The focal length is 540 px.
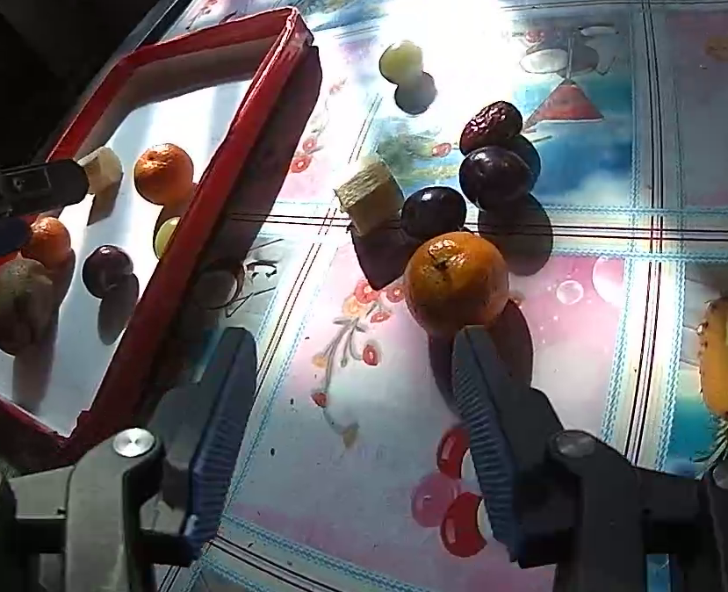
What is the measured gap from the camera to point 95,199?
34.8 centimetres

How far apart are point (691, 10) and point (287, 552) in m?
0.309

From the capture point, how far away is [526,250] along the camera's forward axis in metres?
0.198

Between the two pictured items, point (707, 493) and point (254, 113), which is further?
point (254, 113)

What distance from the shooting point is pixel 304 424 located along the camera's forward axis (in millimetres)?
201

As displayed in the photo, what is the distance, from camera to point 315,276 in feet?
0.769

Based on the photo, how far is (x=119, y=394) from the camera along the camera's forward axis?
221mm

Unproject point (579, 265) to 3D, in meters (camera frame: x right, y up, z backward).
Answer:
(0.078, 0.009, -0.186)

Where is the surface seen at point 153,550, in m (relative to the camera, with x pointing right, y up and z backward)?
(-0.030, -0.038, -0.069)

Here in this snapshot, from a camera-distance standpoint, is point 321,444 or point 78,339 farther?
point 78,339

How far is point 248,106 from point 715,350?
247 mm

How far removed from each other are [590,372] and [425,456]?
0.200ft

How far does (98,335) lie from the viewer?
27.0cm

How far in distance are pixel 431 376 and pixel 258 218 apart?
0.423 ft

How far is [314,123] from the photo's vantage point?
289 millimetres

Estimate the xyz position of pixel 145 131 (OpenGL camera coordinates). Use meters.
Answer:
(-0.164, 0.119, -0.367)

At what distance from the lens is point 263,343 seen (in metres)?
0.228

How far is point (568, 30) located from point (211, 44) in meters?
0.259

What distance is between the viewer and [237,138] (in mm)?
269

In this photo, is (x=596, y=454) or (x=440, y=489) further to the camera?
(x=440, y=489)

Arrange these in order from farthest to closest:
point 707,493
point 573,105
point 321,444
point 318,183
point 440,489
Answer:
point 318,183 → point 573,105 → point 321,444 → point 440,489 → point 707,493

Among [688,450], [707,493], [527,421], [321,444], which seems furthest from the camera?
[321,444]

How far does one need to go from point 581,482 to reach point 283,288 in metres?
0.182
